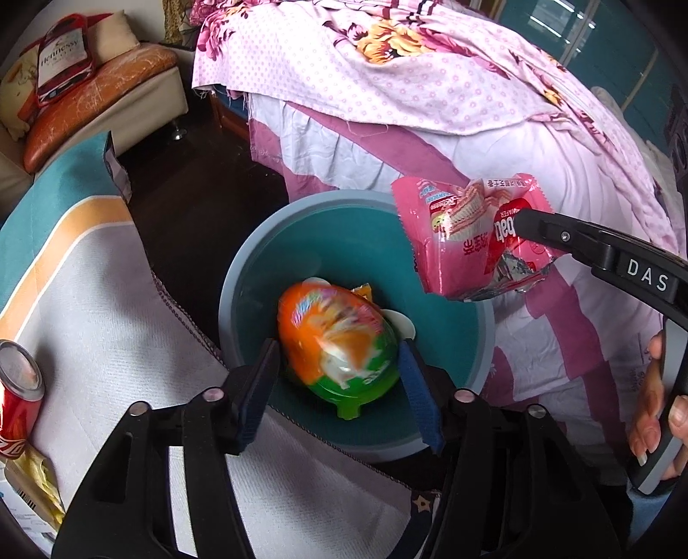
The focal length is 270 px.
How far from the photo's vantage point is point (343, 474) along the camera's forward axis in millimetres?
127

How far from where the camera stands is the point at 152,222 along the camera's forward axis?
2.401 feet

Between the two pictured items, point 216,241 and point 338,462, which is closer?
point 338,462

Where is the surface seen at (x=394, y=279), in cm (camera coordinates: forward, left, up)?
(34.3, -7.6, 0.0)

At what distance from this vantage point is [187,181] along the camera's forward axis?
80.5 centimetres

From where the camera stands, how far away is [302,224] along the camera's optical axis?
0.245 m

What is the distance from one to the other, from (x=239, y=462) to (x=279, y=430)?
0.035 metres

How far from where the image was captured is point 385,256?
31.6 cm

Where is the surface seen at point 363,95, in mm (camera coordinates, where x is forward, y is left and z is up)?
(242, -30, 206)

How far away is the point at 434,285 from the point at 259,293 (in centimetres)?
17.2

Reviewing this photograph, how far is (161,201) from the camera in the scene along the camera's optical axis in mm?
763

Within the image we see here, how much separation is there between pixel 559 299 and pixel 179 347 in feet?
1.098

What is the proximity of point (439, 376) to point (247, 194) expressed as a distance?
0.850 metres

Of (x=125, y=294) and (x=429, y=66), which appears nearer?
(x=125, y=294)

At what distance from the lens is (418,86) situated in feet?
0.616

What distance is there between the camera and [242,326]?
202mm

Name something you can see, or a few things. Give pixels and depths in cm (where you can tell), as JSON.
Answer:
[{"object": "yellow wrapper", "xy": [34, 482]}, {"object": "bed", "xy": [431, 86], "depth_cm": 18.2}, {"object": "pink packet", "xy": [464, 241], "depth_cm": 11.7}, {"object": "teal bin", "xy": [241, 274], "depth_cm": 19.9}, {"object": "red cola can", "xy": [18, 387]}, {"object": "sofa", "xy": [108, 94]}]

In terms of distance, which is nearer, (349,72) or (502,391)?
(349,72)
